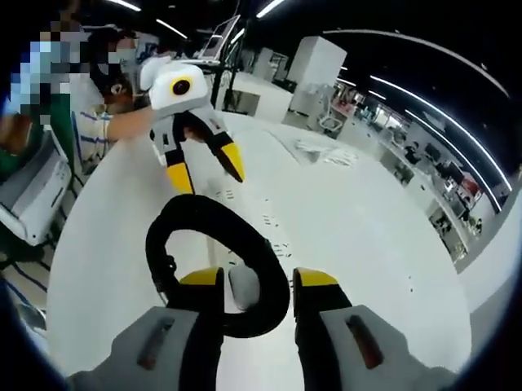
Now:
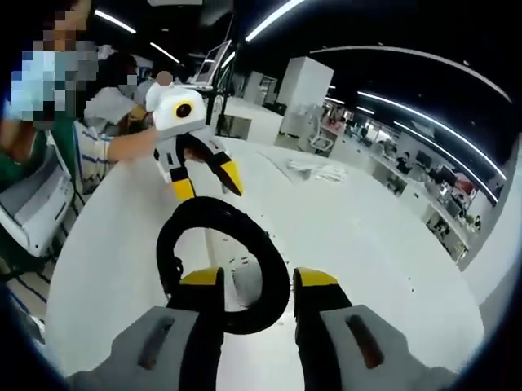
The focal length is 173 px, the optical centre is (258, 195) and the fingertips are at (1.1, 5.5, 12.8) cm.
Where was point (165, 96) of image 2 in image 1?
[162, 72]
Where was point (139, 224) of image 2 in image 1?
[135, 209]
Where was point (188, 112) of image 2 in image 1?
[187, 88]
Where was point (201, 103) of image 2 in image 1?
[201, 78]
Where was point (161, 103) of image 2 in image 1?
[157, 80]
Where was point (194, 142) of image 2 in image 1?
[194, 121]
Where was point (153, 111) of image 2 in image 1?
[150, 88]
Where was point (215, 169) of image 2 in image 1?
[215, 150]
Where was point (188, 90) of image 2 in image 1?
[188, 66]
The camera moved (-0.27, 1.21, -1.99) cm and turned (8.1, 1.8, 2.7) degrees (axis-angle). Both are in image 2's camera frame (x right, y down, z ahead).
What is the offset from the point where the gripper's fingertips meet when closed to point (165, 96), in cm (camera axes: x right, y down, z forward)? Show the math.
Same point in image 1: (162, 72)
Lens distortion: too large to triangulate
Estimated depth ≈ 19.3 cm
Right of the camera ≈ -13.3 cm
Down from the camera ≈ -14.2 cm
From the fingertips = (right, down, depth) − fingertips = (-13.3, -14.2, 19.3) − (1.1, 5.5, 12.8) = (-14.4, -19.7, 6.5) cm
Between the fingers? no
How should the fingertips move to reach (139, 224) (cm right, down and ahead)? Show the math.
Same point in image 1: (135, 209)
Lens distortion: too large to triangulate
Estimated depth ≈ 21.3 cm
Right of the camera ≈ -17.8 cm
Down from the camera ≈ 4.4 cm
From the fingertips = (right, down, depth) − fingertips = (-17.8, 4.4, 21.3) − (1.1, 5.5, 12.8) = (-18.9, -1.1, 8.5) cm
Between the fingers? no
